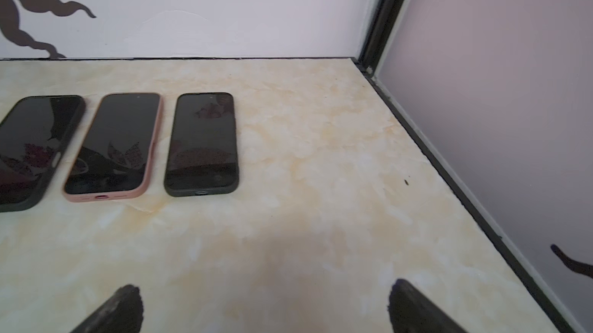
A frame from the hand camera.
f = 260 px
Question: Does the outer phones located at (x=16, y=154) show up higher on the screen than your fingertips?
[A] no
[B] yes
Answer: [B]

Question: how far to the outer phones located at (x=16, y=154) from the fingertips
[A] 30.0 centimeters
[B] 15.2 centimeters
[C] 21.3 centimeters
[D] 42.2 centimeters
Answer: [A]

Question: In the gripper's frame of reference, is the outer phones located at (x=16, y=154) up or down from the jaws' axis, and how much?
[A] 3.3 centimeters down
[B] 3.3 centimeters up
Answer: [A]

